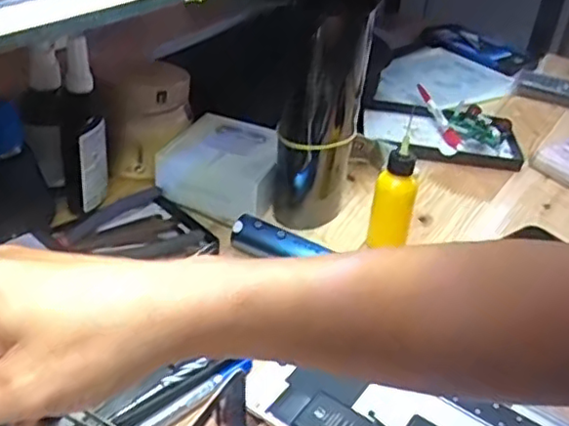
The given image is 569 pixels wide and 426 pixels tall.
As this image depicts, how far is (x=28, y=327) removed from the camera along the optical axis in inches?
9.86

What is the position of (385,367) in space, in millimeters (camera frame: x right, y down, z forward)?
(47, 72, 302)

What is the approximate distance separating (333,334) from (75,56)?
329mm

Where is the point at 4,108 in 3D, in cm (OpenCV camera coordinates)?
(-21.1, -7.8, 48.5)

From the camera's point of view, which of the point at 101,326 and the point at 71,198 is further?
the point at 71,198

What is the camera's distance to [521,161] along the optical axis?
0.67 meters

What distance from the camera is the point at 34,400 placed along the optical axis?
0.811 ft

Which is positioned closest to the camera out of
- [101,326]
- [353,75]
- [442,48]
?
[101,326]

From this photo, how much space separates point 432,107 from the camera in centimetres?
74.1

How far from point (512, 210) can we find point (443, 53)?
0.35 metres

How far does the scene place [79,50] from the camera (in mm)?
493

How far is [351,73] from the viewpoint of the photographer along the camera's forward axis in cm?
53.6

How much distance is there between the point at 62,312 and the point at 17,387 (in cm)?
3.2

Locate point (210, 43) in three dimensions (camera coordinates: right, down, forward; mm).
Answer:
(-65, -149, 564)

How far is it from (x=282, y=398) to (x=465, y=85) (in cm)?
53.3

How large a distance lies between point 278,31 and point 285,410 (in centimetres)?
28.1

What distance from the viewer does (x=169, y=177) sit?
22.92 inches

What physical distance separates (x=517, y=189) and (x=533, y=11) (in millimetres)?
437

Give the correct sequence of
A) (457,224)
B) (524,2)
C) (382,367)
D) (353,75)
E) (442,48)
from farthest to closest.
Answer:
(524,2)
(442,48)
(457,224)
(353,75)
(382,367)

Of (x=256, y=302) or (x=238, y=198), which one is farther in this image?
(x=238, y=198)

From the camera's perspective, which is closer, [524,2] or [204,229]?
[204,229]

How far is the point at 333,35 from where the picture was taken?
0.50 m

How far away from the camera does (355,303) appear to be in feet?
0.92
